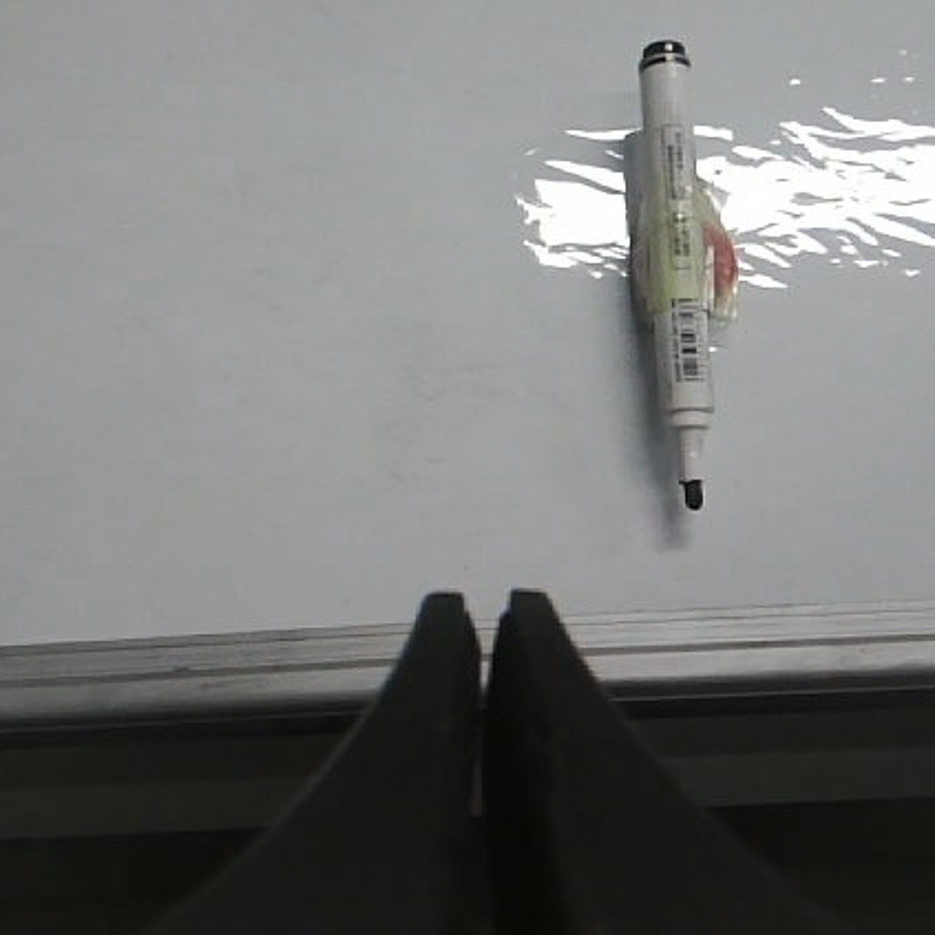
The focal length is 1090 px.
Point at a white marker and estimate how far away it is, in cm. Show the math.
Pixel: (686, 261)
Endpoints: (637, 284), (735, 263)
Size in the image = √((735 - 637)² + (284 - 263)²) = 100 px
Real size ≈ 3.1 cm
Distance from the camera = focal length · real size / size in the image = 1090 · 3.1 / 100 = 33.8 cm
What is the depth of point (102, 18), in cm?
36.6
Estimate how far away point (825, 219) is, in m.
0.336
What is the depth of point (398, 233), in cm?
33.6
